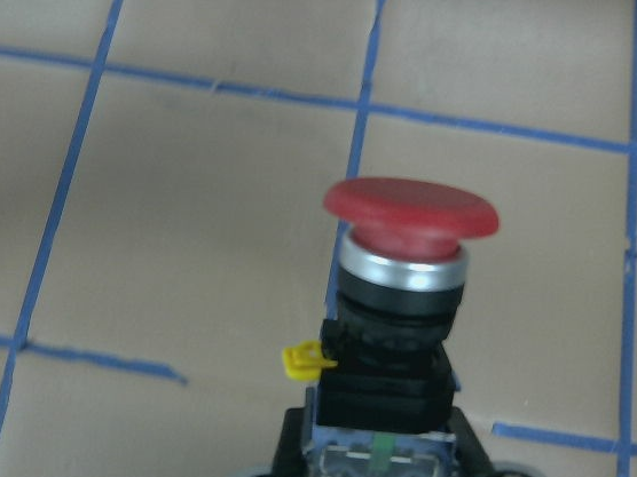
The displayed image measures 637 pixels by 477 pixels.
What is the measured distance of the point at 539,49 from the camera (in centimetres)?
49.1

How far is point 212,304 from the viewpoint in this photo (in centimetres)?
43.7

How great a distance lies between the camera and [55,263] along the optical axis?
1.474 ft

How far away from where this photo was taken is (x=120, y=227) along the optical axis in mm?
456

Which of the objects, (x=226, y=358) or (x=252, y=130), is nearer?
(x=226, y=358)

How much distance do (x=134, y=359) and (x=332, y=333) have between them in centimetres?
34.7

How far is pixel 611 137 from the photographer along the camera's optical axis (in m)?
0.467

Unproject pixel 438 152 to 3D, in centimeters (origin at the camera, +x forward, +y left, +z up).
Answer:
(46.7, -10.6, 7.6)

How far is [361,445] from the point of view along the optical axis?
119mm

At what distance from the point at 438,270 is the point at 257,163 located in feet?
1.226

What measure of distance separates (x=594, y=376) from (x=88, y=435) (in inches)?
15.78

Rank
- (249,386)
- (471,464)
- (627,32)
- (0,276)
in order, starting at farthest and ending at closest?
(627,32) → (0,276) → (249,386) → (471,464)

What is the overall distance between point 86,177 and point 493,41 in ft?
1.279

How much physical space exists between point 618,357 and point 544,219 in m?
0.126

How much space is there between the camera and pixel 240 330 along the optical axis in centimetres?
43.2

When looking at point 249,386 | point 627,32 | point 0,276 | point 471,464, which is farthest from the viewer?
point 627,32

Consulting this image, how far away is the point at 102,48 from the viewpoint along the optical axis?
1.642 feet

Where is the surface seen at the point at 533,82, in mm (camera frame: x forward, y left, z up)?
(483, -197, 143)

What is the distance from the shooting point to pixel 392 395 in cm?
11.7

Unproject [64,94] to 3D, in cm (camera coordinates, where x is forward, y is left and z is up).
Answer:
(48.9, 23.1, 13.1)

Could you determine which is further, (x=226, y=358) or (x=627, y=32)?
(x=627, y=32)

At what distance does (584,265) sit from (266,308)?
0.269 m

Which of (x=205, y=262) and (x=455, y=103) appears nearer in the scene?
(x=205, y=262)
